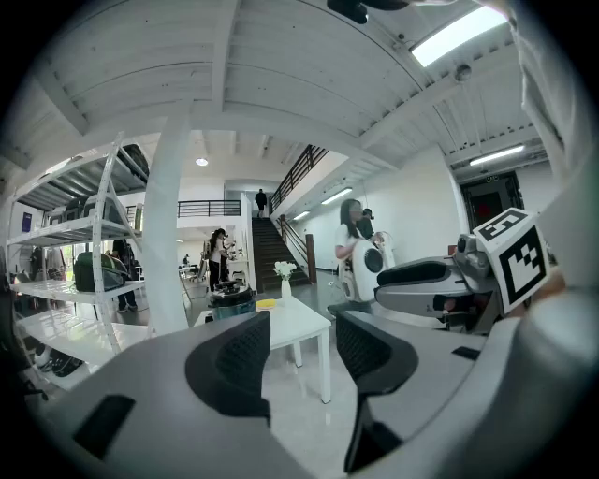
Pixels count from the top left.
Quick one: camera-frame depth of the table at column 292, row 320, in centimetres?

Estimated at 82.5cm.

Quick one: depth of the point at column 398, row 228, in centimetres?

Estimated at 270.9cm.

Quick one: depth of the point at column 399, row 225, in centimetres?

Estimated at 267.9cm.

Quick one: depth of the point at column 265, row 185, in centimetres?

Estimated at 773.0cm.

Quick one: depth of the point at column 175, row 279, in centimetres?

Estimated at 97.0cm.

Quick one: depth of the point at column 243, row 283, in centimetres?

Estimated at 396.6cm.

